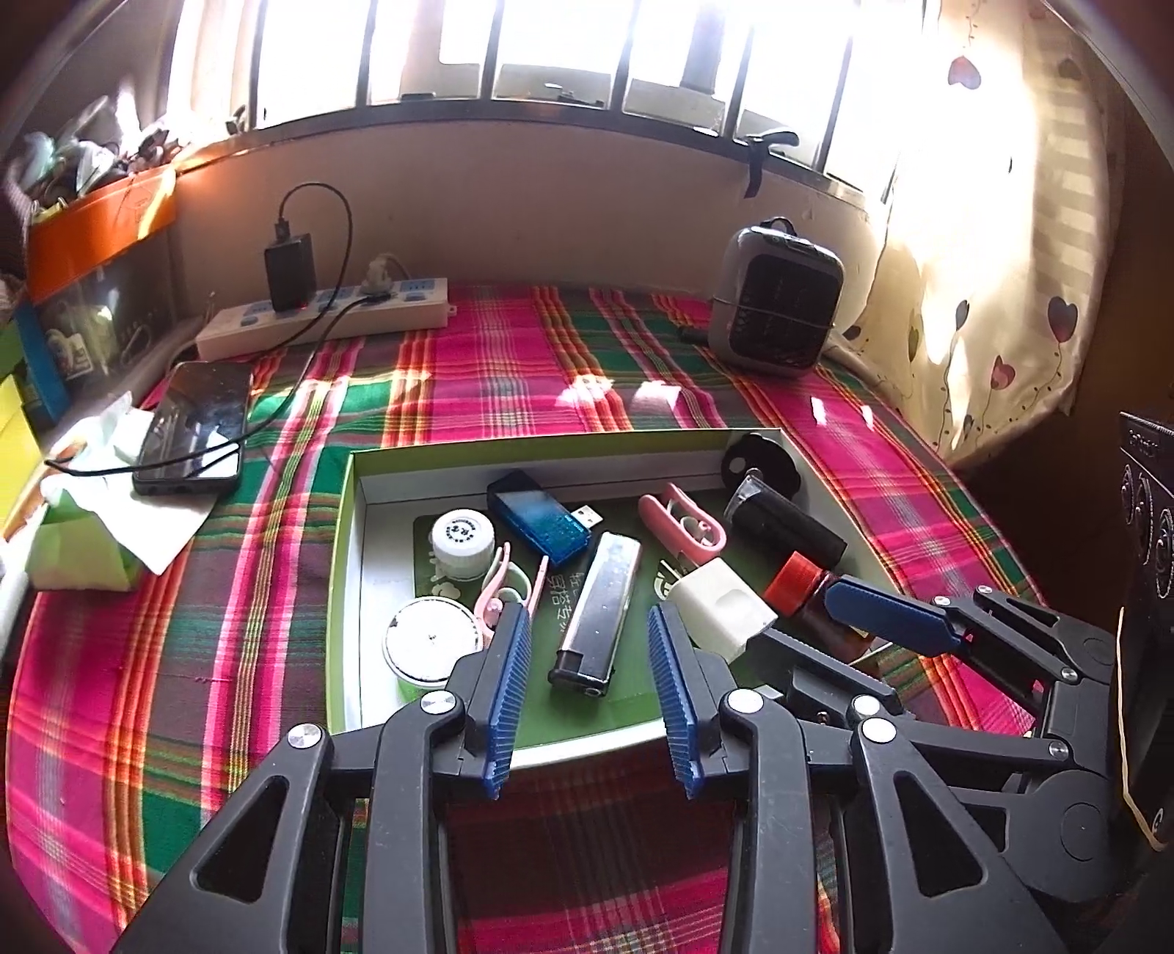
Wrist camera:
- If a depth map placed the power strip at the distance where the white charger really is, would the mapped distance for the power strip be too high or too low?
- too low
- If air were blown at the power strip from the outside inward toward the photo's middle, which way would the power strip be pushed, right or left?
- right
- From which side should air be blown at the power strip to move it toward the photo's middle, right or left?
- left
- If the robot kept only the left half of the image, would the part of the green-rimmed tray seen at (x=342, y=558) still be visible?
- yes
